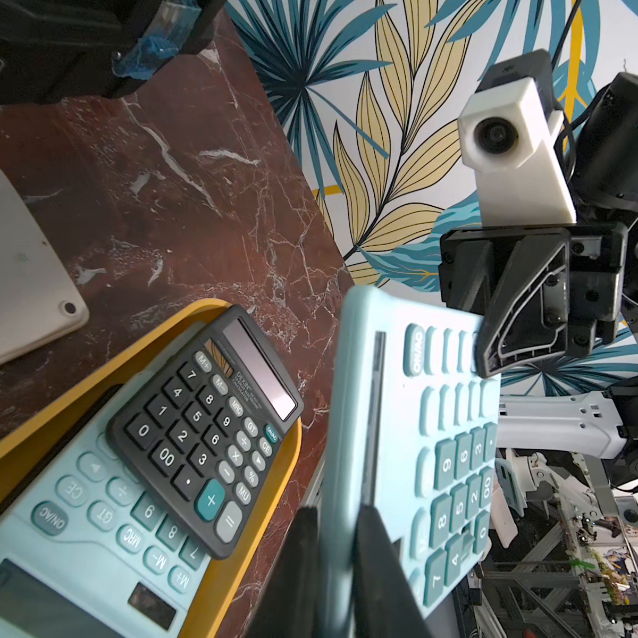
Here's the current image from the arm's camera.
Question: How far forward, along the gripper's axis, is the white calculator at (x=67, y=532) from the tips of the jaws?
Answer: The white calculator at (x=67, y=532): 55 mm.

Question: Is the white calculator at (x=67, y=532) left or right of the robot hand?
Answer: For the white calculator at (x=67, y=532), it's left.

